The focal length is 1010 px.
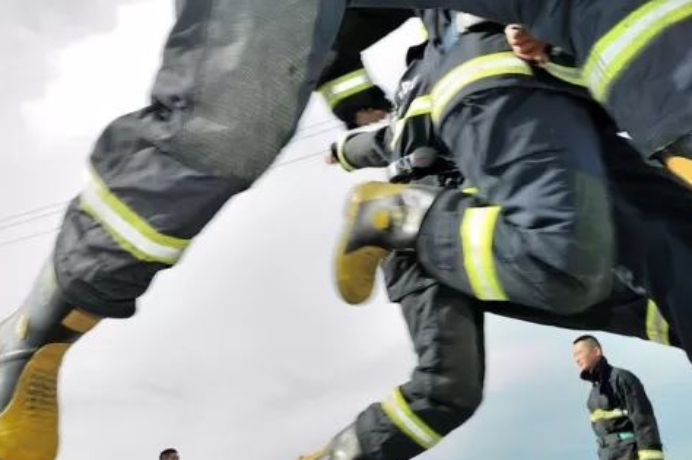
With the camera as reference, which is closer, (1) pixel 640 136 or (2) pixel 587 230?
(1) pixel 640 136

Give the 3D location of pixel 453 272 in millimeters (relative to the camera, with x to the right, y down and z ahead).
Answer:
(307, 120, 3098)

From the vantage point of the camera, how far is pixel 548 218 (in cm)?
293

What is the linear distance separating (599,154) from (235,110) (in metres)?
1.72

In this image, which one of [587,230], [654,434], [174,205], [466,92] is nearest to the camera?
[174,205]

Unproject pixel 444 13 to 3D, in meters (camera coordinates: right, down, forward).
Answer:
(0.36, -0.81, 3.84)

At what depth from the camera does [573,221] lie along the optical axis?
2.89 m

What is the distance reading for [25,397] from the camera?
202 cm

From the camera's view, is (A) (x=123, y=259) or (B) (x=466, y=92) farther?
(B) (x=466, y=92)

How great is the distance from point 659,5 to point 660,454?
5042 millimetres

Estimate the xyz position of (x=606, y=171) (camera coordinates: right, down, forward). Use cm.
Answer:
(76, -18, 318)

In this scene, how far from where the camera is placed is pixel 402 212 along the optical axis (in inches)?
131

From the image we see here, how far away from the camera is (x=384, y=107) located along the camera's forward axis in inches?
136

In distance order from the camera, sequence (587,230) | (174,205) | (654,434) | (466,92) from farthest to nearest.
(654,434) > (466,92) > (587,230) > (174,205)

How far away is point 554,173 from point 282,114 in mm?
1485

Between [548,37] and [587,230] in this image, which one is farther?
[587,230]

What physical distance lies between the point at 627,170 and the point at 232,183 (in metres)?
1.80

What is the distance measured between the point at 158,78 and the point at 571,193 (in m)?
1.51

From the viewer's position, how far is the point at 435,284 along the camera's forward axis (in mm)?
3934

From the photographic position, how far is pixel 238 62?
175 centimetres

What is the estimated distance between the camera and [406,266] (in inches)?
161

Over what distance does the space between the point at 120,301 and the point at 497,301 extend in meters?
1.74

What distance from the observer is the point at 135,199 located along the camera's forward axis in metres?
1.77
